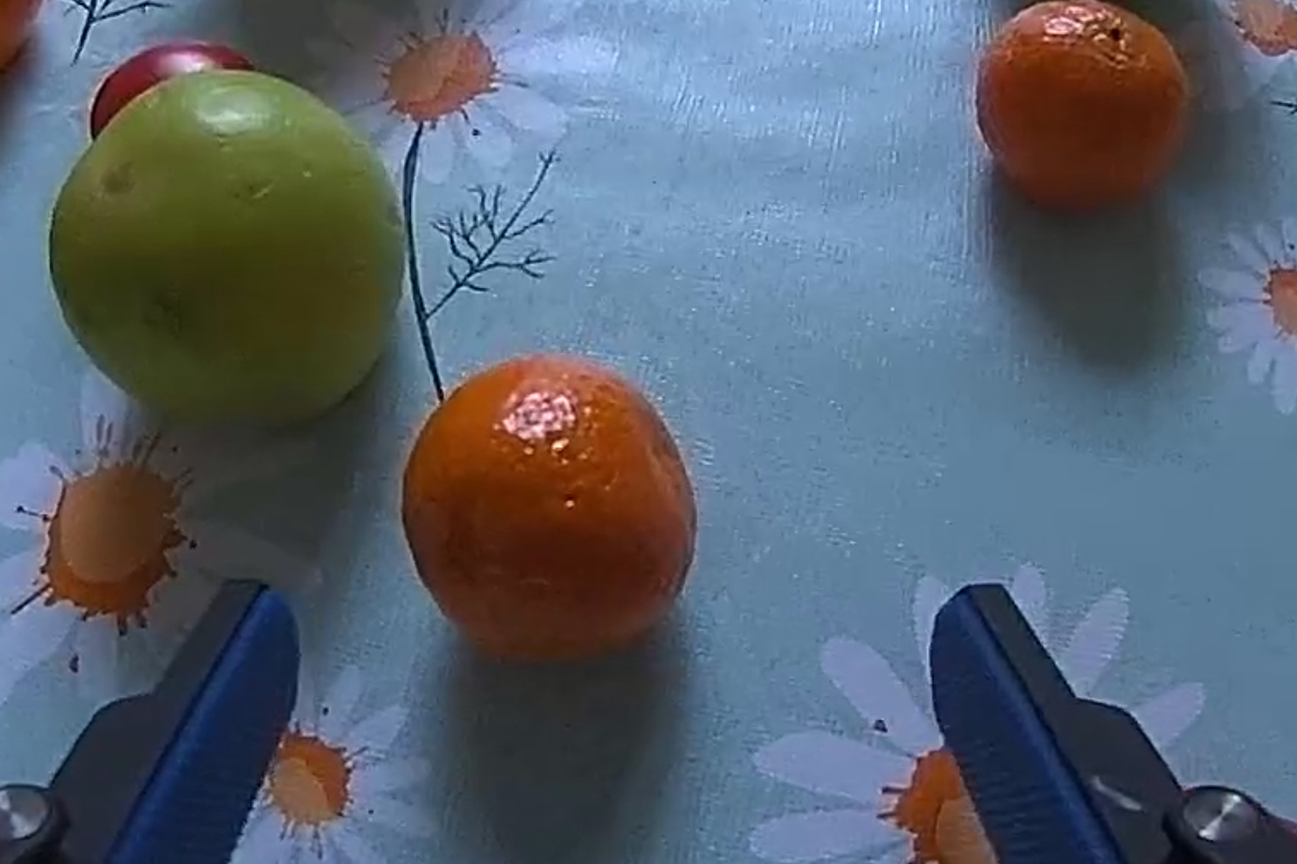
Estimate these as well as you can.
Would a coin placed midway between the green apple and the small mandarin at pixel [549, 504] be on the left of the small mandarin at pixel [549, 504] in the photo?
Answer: yes
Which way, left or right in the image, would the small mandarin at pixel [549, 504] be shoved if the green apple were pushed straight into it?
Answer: right
